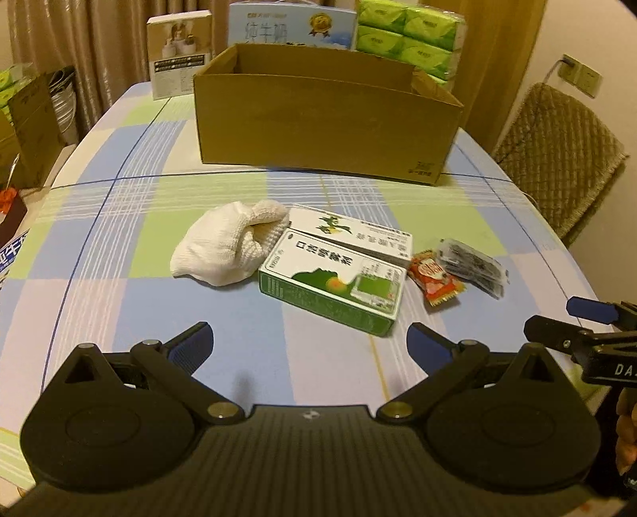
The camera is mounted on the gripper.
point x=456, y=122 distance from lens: 32 cm
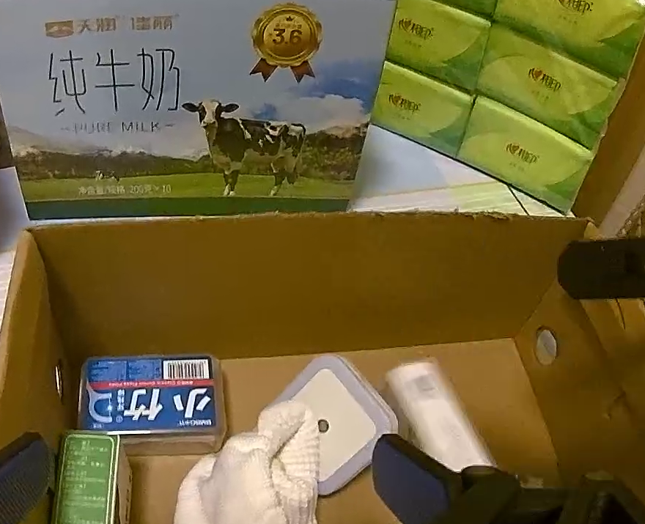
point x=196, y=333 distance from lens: 32 cm
